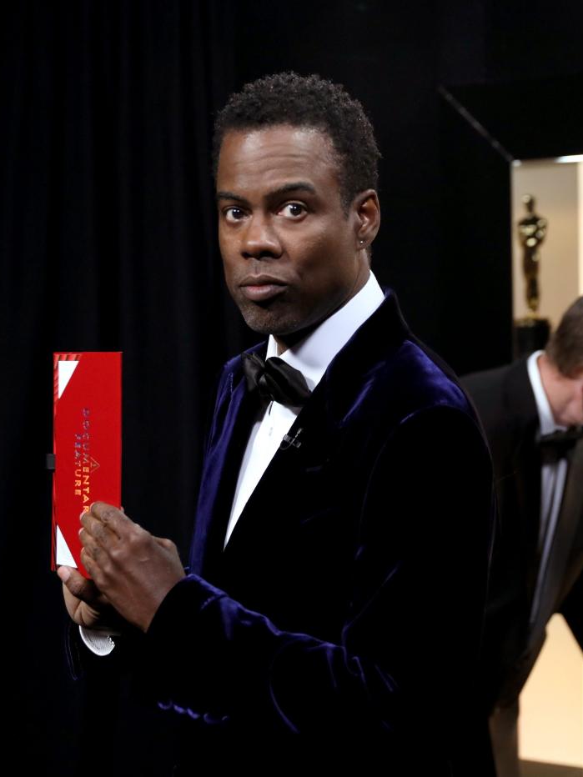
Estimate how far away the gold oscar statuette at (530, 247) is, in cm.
276.2
